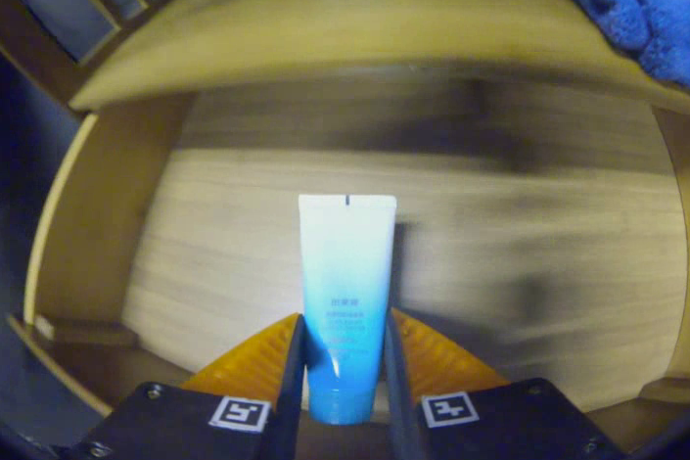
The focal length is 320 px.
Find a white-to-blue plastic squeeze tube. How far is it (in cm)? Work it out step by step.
Location: (345, 220)
Edges: (304, 309), (386, 309)
Apparent size = 386 - 304 = 82 px
Real size ≈ 3.5 cm
Distance from the camera = focal length × real size / apparent size = 320 × 3.5 / 82 = 13.7 cm
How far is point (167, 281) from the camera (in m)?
0.231
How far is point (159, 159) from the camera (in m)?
0.273
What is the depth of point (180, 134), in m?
0.293
